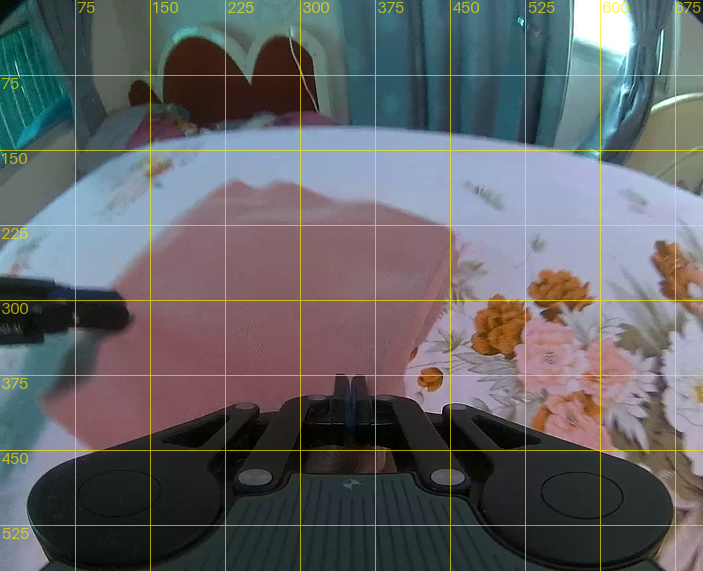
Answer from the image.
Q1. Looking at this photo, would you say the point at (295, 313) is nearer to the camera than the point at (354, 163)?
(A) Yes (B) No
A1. A

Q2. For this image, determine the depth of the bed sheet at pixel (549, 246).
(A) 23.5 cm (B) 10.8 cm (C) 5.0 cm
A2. A

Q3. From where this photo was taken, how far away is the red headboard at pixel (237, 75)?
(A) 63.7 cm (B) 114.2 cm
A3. B

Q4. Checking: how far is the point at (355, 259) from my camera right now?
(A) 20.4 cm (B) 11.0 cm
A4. A

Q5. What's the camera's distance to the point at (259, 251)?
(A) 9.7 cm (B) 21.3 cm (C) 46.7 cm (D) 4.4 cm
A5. B

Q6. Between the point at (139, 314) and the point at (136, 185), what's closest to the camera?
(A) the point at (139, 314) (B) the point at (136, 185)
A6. A

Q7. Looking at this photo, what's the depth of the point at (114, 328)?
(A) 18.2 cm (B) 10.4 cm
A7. A

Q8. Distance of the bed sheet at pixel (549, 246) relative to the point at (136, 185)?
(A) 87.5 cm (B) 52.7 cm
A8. B

